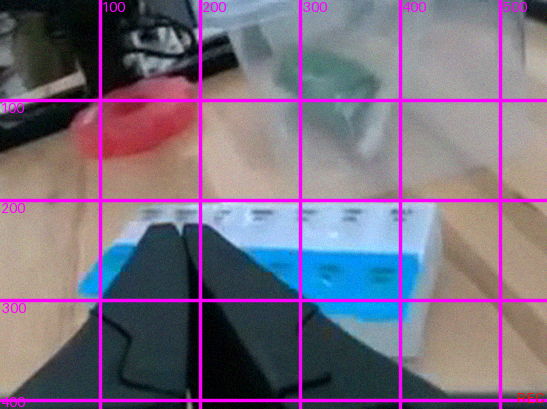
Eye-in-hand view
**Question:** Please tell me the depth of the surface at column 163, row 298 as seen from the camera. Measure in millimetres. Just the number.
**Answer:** 78

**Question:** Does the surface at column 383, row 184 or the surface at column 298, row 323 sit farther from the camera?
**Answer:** surface at column 383, row 184

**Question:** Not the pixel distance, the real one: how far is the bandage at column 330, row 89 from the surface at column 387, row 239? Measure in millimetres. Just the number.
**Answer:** 108

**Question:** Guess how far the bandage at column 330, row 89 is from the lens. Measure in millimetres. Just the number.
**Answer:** 429

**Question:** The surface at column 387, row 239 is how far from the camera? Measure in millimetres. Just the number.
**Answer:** 370

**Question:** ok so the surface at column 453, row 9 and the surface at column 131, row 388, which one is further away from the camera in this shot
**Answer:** surface at column 453, row 9

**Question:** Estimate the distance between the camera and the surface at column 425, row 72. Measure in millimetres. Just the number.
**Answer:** 429

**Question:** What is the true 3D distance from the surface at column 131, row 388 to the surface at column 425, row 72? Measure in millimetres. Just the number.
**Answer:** 394

